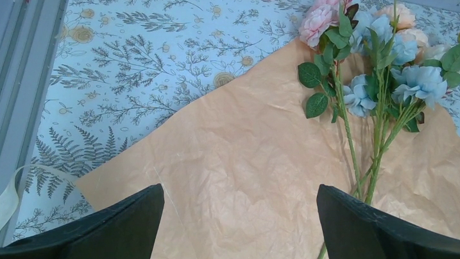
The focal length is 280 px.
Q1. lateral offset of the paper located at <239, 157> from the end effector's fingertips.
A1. About 0.004 m to the left.

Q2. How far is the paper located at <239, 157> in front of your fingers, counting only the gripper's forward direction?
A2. Roughly 0.166 m.

